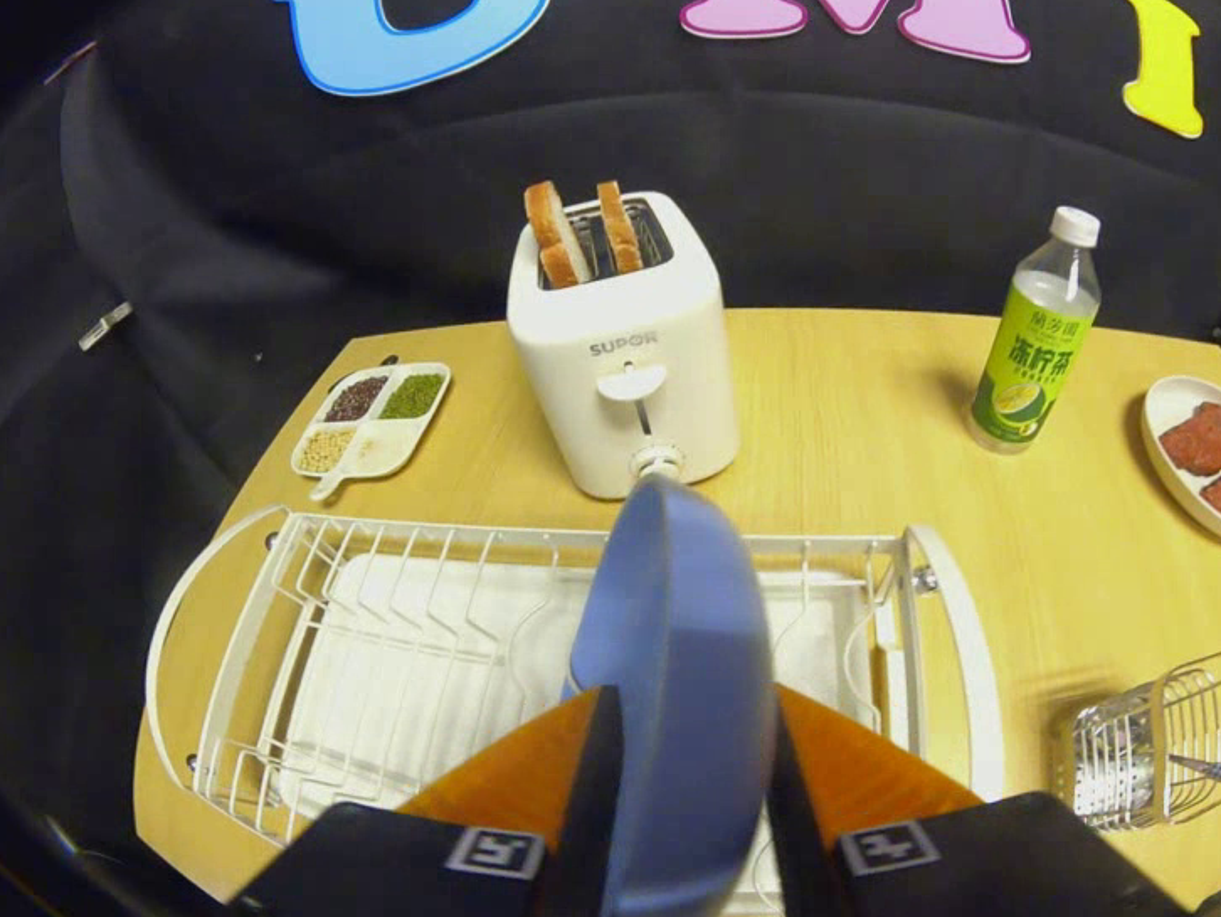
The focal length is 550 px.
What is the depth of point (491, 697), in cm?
28.1
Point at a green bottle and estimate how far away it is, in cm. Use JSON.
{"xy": [1050, 313], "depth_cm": 27.2}
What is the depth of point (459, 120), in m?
0.379
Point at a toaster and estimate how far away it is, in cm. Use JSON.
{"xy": [616, 335], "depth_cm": 26.4}
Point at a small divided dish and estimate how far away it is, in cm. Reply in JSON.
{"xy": [384, 436], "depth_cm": 42.7}
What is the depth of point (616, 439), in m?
0.324
